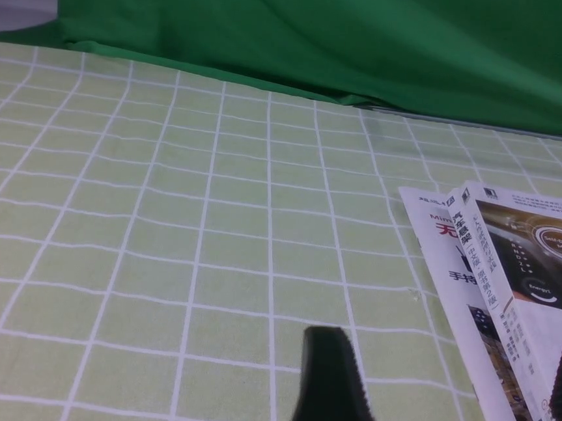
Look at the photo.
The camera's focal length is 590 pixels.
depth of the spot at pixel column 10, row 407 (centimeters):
24.9
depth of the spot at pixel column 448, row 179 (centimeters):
51.2
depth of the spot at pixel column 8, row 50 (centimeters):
57.6
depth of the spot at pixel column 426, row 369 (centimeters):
31.8
